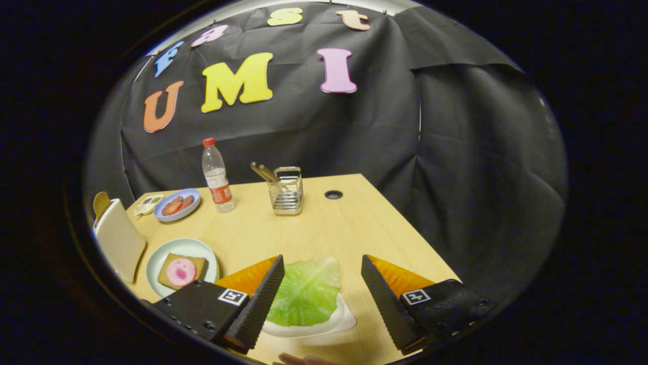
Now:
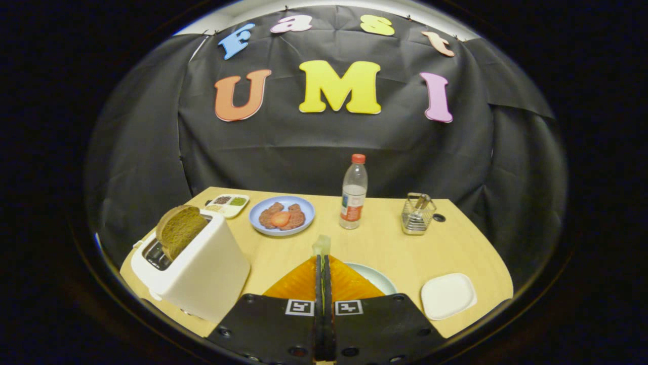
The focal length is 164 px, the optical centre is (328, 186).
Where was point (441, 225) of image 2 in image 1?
[332, 202]
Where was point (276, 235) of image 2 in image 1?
[167, 221]
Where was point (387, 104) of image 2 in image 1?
[279, 87]
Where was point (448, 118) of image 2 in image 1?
[351, 88]
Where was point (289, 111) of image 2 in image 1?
[196, 114]
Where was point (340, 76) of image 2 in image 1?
[234, 72]
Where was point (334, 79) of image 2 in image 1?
[229, 77]
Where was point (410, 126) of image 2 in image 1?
[303, 104]
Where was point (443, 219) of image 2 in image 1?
[340, 196]
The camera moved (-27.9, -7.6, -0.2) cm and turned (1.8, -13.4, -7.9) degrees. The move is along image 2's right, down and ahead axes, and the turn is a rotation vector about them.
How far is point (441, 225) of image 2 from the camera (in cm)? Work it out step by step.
Match in image 1: (332, 202)
Lens distortion: too large to triangulate
Depth ≈ 45.2 cm
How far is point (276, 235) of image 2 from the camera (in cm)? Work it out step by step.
Match in image 1: (167, 221)
Lens distortion: too large to triangulate
Depth ≈ 38.9 cm
